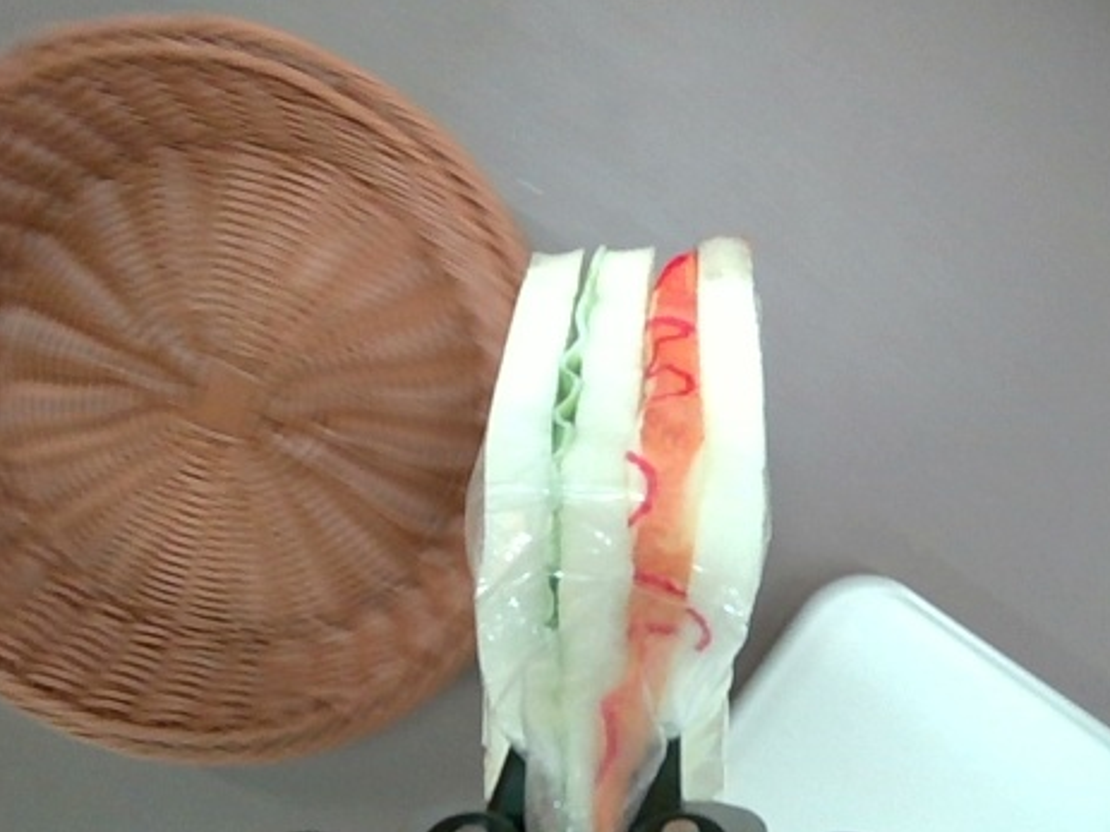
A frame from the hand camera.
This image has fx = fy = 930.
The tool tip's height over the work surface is 10.3 in.
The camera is 16.4 in above the work surface.
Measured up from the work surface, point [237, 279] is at 0.6 in.
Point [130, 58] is 2.1 in above the work surface.
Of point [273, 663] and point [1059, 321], point [1059, 321] is lower.
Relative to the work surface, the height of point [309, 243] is 0.6 in.
